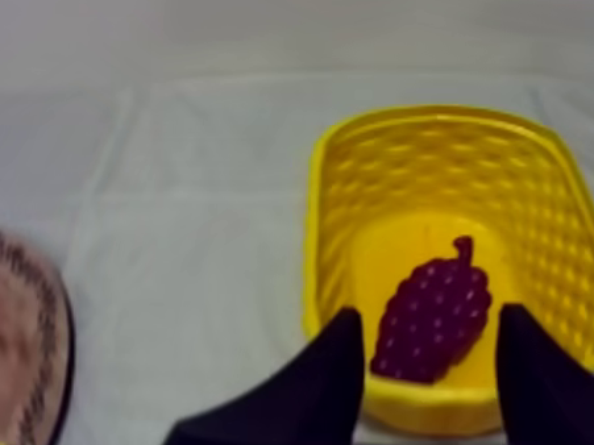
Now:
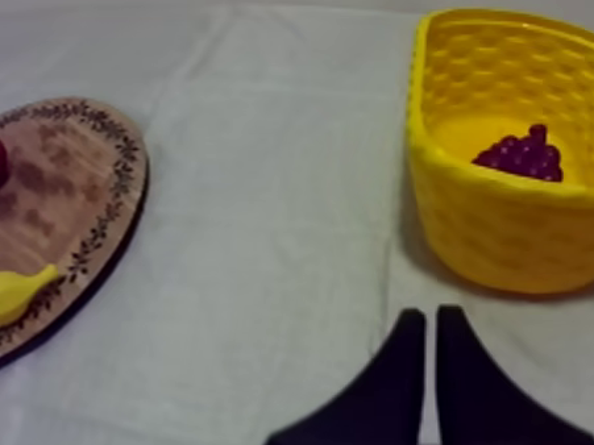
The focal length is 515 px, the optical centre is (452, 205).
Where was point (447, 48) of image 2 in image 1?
[352, 156]
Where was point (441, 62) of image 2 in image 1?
[349, 172]
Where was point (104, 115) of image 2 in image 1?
[20, 253]
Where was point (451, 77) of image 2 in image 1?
[362, 183]
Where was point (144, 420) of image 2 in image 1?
out of view
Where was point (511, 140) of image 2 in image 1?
[432, 265]
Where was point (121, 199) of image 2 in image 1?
[50, 363]
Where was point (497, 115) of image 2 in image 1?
[421, 209]
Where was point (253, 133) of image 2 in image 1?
[167, 263]
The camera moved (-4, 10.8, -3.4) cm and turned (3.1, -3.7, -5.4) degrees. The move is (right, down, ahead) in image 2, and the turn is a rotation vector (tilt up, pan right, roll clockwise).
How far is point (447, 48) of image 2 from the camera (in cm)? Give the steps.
In image 1: (352, 156)
Lens distortion: too large to triangulate
Depth by eye ≈ 40.8 cm
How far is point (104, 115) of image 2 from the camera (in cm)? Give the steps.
In image 1: (20, 253)
Lens distortion: too large to triangulate
Depth by eye ≈ 38.7 cm
